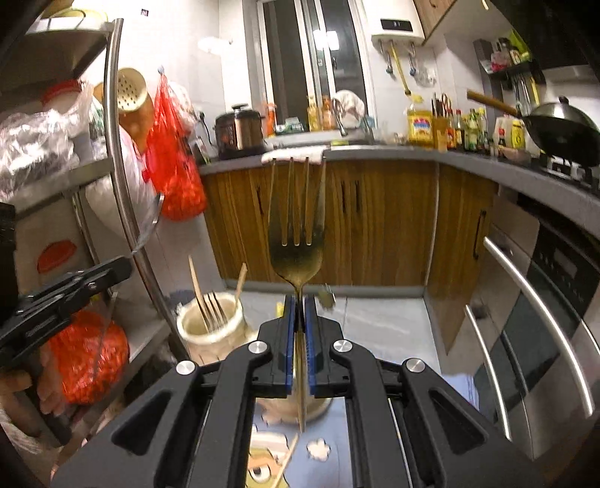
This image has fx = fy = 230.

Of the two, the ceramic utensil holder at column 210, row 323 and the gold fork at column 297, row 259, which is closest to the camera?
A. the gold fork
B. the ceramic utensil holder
A
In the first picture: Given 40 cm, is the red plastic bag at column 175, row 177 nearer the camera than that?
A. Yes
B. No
B
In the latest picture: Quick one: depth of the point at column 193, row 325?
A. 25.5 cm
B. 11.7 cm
A
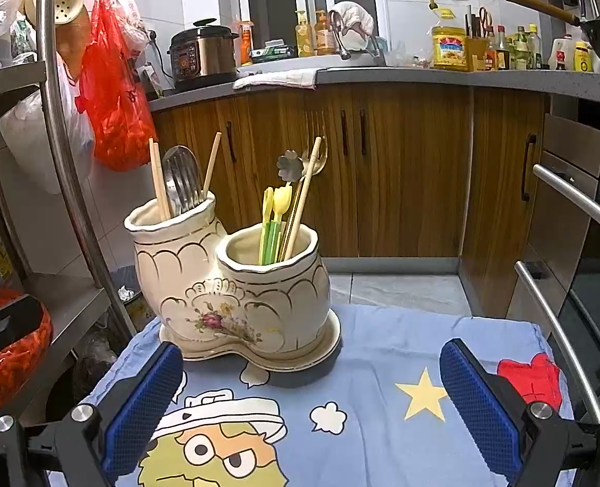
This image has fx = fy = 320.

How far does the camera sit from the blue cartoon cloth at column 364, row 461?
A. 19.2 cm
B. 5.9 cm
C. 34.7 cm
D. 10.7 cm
A
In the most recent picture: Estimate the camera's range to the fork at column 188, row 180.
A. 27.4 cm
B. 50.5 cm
A
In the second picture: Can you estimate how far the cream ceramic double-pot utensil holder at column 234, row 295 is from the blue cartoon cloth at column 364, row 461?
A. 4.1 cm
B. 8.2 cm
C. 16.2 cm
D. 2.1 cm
C
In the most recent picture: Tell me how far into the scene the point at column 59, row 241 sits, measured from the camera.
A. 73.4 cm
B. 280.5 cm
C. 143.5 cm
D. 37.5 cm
A
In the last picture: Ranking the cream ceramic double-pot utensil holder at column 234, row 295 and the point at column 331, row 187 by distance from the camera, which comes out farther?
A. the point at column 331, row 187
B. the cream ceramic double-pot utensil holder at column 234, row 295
A
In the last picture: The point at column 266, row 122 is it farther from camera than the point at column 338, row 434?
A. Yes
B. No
A
